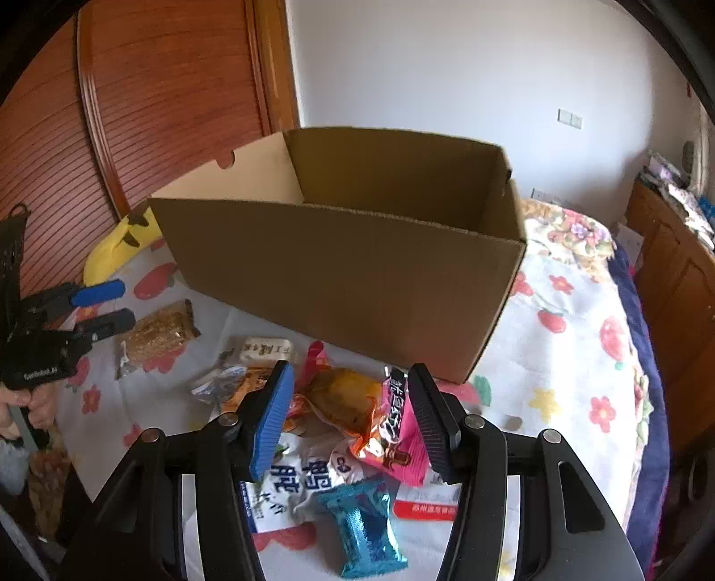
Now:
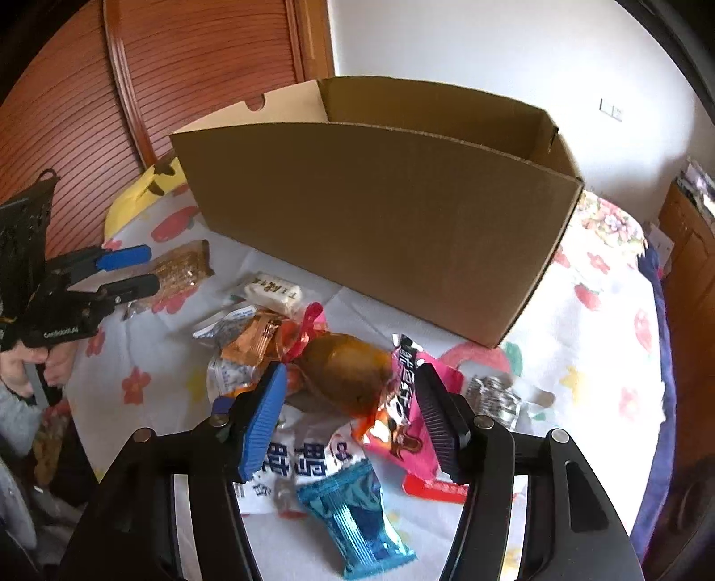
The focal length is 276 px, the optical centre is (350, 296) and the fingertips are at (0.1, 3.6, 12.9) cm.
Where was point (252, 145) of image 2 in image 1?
[228, 220]
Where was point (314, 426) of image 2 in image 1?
[315, 447]
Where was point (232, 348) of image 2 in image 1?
[230, 403]
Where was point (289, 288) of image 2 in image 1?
[281, 345]
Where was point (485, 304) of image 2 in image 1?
[448, 349]
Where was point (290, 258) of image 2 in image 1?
[269, 316]
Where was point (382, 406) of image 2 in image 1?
[375, 428]
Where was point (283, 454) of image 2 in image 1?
[292, 474]
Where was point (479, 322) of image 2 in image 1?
[447, 362]
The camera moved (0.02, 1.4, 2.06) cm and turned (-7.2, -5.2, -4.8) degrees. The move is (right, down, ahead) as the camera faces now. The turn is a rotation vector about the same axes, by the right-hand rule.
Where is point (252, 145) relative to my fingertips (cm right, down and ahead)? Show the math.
Match in image 1: (228, 220)
Lens distortion: too large to triangulate
Estimated depth ≈ 14.0 cm
Right of the camera ≈ -5.8 cm
Down from the camera ≈ -9.0 cm
From the fingertips = (right, down, depth) − fingertips = (-5.8, -9.0, 14.0) − (0.1, 3.6, 12.9) = (-5.9, -12.6, 1.1) cm
Between the fingers? no
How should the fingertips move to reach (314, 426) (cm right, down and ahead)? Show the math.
Match in image 1: (315, 447)
Lens distortion: too large to triangulate
Estimated depth ≈ 12.6 cm
Right of the camera ≈ -1.8 cm
Down from the camera ≈ 6.5 cm
From the fingertips = (right, down, depth) − fingertips = (-1.8, 6.5, 12.6) − (0.1, 3.6, 12.9) = (-1.9, 2.9, -0.3) cm
Between the fingers? no
